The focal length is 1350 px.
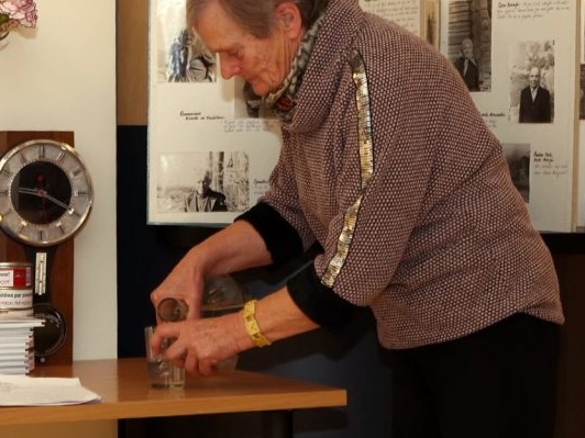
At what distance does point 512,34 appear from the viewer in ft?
8.99

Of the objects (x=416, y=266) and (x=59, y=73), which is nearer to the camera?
(x=416, y=266)

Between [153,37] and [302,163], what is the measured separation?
24.6 inches

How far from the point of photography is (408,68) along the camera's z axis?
82.2 inches

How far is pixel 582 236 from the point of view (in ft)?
8.38

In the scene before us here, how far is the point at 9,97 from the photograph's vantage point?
8.90 feet

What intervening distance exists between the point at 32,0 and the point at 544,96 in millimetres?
1030

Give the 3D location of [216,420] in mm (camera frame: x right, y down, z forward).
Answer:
(-157, 414, 2762)

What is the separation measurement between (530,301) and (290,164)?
58 cm

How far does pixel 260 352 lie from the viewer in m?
2.73

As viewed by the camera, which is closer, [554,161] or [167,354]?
[167,354]

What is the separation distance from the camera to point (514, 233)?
85.6 inches

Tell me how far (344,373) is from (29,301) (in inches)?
25.6

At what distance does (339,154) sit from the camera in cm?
214

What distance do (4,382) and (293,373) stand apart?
706 millimetres

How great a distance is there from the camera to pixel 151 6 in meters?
2.80

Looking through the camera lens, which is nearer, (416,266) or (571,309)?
(416,266)

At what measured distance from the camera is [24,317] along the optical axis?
235 cm

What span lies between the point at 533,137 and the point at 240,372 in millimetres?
757

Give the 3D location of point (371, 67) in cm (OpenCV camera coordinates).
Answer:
(12, -23, 208)

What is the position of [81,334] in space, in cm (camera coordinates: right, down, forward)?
(-44, 24, 281)
